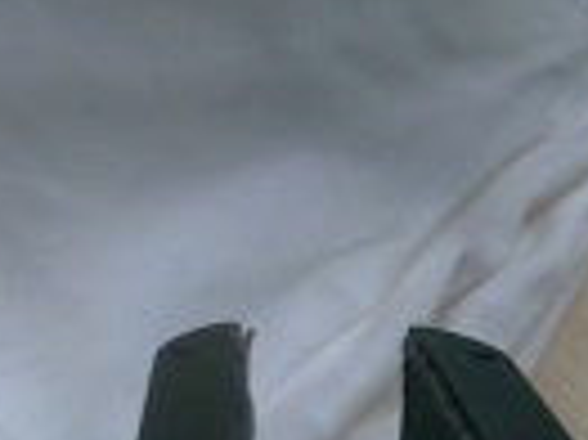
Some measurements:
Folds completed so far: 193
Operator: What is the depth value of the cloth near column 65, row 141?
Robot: 19.2 cm
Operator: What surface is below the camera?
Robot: Most of the view is a wrinkled, pale grey-white cloth, with a bit of tan surface showing at the right edge.
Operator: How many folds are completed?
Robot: 193 folds have been completed so far.
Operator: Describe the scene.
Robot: A pale grey-white cloth fills most of the blurry view, with creases running diagonally on the right side. Two dark gripper fingers reach in from the bottom edge, and a small patch of tan surface shows at the lower right.
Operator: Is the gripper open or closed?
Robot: The gripper is open, with a clear gap between its two dark fingers.
